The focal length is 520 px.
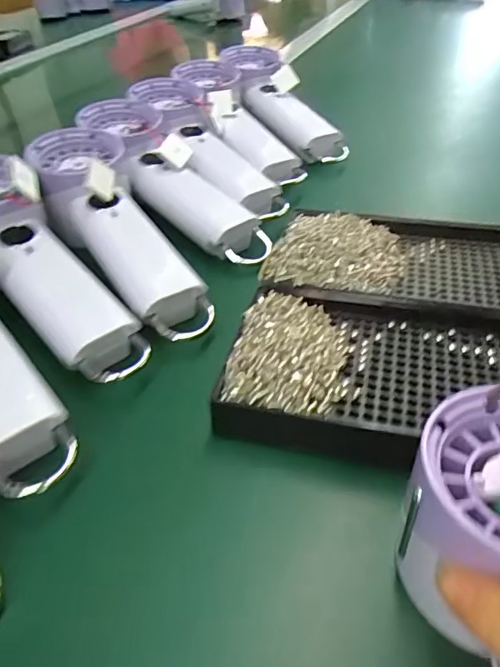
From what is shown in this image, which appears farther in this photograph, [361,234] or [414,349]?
[361,234]

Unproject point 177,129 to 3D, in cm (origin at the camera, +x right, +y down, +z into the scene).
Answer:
(-5.9, -16.7, 42.4)

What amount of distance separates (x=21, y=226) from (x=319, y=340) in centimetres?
18.8

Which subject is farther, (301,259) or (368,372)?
(301,259)

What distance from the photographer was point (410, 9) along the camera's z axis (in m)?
1.107

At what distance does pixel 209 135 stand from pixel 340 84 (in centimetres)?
85.8

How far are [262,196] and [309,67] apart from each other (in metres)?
0.836

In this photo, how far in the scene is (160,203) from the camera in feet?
1.197

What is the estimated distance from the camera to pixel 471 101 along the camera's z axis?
1359mm

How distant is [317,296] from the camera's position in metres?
0.276

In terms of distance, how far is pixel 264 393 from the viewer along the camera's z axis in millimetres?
222

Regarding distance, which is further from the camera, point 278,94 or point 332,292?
point 278,94

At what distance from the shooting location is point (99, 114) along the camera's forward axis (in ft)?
1.332

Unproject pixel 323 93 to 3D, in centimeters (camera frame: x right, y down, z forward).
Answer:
(16.3, -53.1, 115.0)

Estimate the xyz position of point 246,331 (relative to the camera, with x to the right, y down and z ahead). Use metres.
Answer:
(-0.002, -0.001, 0.251)

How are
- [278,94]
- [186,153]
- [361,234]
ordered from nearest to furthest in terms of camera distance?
[361,234] < [186,153] < [278,94]

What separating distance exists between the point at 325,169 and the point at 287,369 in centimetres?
26.4

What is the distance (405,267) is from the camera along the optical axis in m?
0.306

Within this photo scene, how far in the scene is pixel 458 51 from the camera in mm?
1246

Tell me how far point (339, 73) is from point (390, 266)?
97.1 centimetres

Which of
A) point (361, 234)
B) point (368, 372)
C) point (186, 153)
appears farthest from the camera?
point (186, 153)

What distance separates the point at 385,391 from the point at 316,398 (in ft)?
0.105

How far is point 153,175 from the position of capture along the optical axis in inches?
14.61
